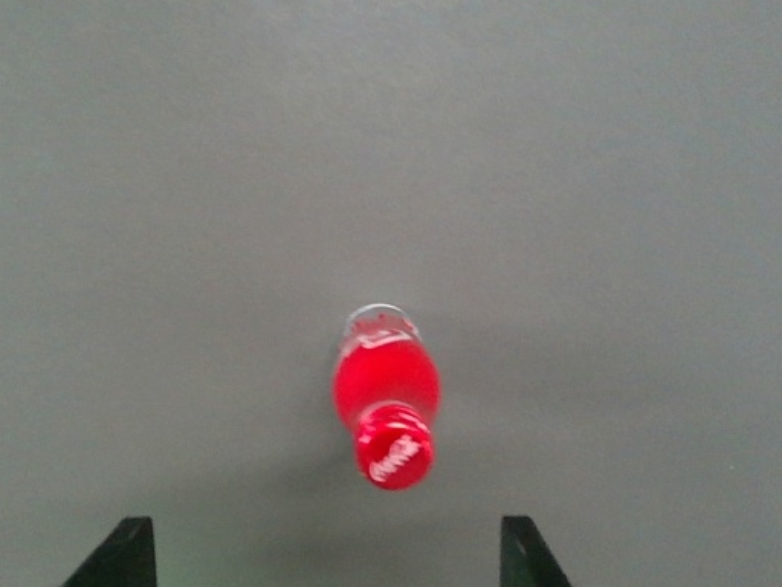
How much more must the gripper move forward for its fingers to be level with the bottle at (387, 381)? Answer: about 0.09 metres
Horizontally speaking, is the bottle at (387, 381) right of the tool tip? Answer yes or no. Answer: yes
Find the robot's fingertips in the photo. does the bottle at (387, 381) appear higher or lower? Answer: higher
